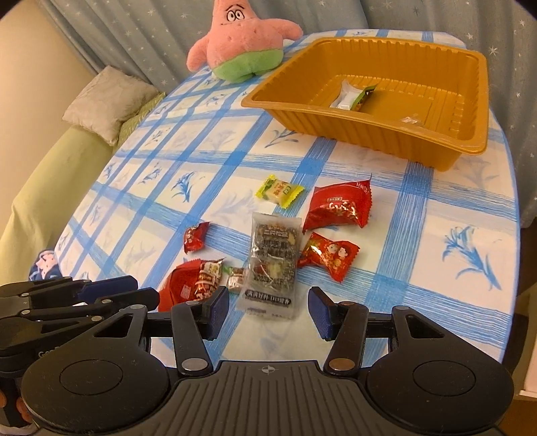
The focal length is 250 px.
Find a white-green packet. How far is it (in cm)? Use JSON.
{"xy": [351, 96], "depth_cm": 27.4}
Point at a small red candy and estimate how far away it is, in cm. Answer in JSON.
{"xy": [195, 236], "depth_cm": 26.3}
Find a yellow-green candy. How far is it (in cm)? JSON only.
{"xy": [280, 191], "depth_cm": 25.2}
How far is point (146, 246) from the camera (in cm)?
31.5
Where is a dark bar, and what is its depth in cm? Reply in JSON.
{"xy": [274, 265], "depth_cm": 19.6}
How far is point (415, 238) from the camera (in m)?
0.183
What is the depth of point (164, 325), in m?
0.083
